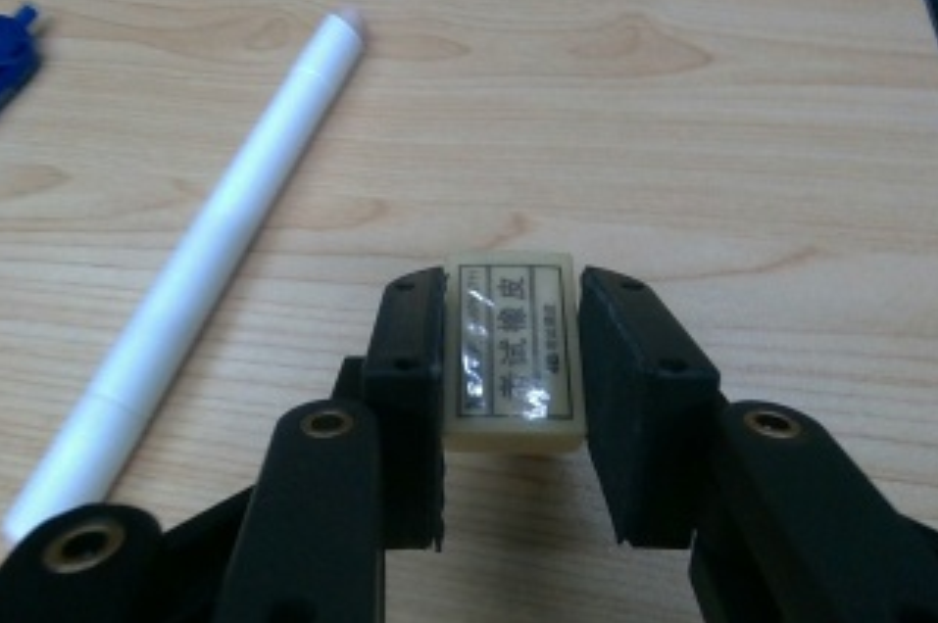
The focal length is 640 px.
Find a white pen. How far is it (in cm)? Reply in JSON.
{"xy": [74, 474], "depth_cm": 11.3}
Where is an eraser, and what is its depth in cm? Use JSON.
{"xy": [513, 412], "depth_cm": 9.4}
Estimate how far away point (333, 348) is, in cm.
13.5
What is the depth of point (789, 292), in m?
0.138
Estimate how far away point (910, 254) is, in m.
0.142
